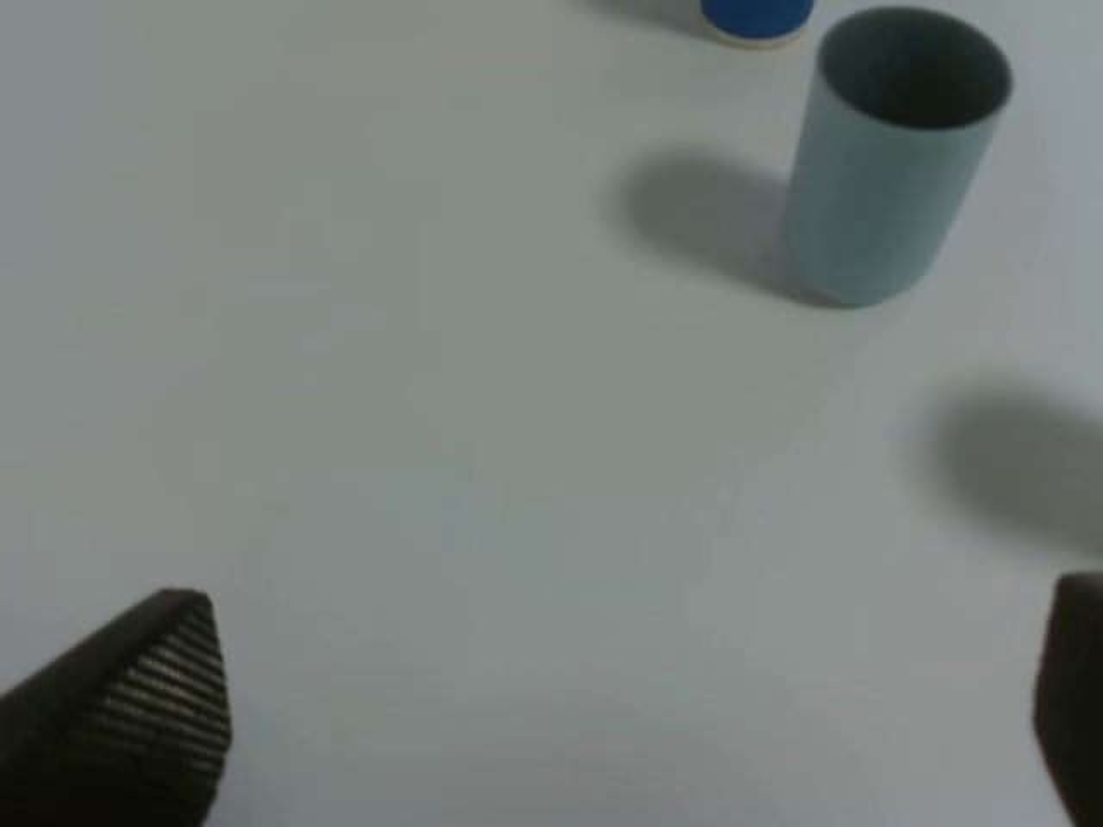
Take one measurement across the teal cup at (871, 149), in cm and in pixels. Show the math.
Real span ≈ 6.7 cm
Edges: (803, 118), (966, 192)
Span in the image = √((966 - 803)² + (192 - 118)²) = 179 px
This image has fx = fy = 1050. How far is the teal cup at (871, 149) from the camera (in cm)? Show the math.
Depth = focal length · real span / span in the image = 1050 · 6.7 / 179 = 39.3 cm
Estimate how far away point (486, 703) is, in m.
0.35
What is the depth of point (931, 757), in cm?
34.2
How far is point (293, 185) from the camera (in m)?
0.48
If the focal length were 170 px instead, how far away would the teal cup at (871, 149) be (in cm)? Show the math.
Depth = focal length · real span / span in the image = 170 · 6.7 / 179 = 6.4 cm
